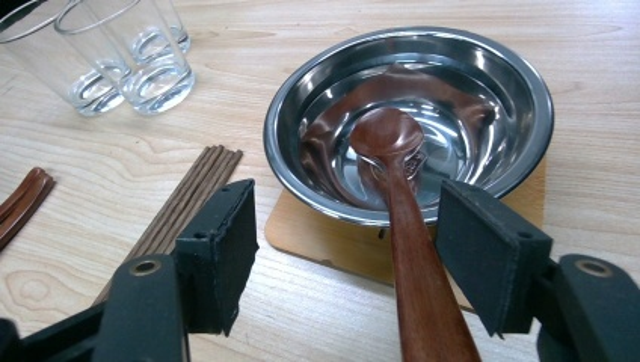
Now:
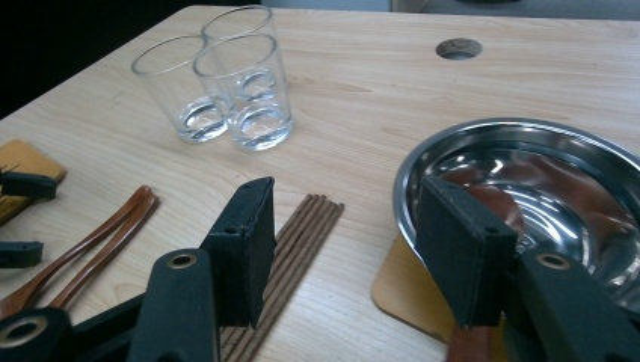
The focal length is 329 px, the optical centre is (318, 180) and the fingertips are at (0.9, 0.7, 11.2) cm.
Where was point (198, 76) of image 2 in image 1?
[62, 36]
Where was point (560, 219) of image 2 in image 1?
[441, 122]
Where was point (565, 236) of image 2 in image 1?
[449, 137]
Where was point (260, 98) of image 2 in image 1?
[157, 59]
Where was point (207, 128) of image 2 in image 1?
[107, 98]
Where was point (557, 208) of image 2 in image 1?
[437, 113]
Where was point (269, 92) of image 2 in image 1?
[167, 51]
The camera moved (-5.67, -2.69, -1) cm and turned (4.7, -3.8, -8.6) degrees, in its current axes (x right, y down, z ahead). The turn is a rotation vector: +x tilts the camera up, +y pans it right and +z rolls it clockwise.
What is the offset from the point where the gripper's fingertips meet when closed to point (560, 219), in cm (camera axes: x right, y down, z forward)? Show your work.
Match in image 1: (441, 122)
Lens distortion: small
With the camera's turn undone = (441, 122) rotated by (-4.7, 3.8, 8.6) degrees = (471, 169)
Shift in x = 471 - 560 = -89 px
Pixels from centre = 471 - 318 = 153 px
Depth = (focal length × move right - pixels from centre × move ahead) / shift = (329 × (-5.67) - 153 × (-1)) / (-89) = (-1865.43 - (-153)) / (-89) = -1712.43 / (-89) = 19.2 cm
Right of the camera = (x - centre x) × depth / focal length = (560 - 318) × 19.2 / 329 = 14.1 cm
Down from the camera = (y - centre y) × depth / focal length = (219 - 180) × 19.2 / 329 = 2.3 cm
From the fingertips = (right, down, depth) - fingertips = (14.1, 2.3, 19.2) - (0.9, 0.7, 11.2) = (13.2, 1.6, 8.0) cm
Between the fingers? no
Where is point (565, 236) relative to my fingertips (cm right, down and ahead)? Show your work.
Match in image 1: (449, 137)
Lens distortion: small
With the camera's turn undone = (449, 137) rotated by (-4.7, 3.8, 8.6) degrees = (477, 185)
Shift in x = 477 - 565 = -88 px
Pixels from centre = 477 - 318 = 159 px
Depth = (focal length × move right - pixels from centre × move ahead) / shift = (329 × (-5.67) - 159 × (-1)) / (-88) = (-1865.43 - (-159)) / (-88) = -1706.43 / (-88) = 19.4 cm
Right of the camera = (x - centre x) × depth / focal length = (565 - 318) × 19.4 / 329 = 14.6 cm
Down from the camera = (y - centre y) × depth / focal length = (236 - 180) × 19.4 / 329 = 3.3 cm
From the fingertips = (right, down, depth) - fingertips = (14.6, 3.3, 19.4) - (0.9, 0.7, 11.2) = (13.7, 2.6, 8.2) cm
Between the fingers? no
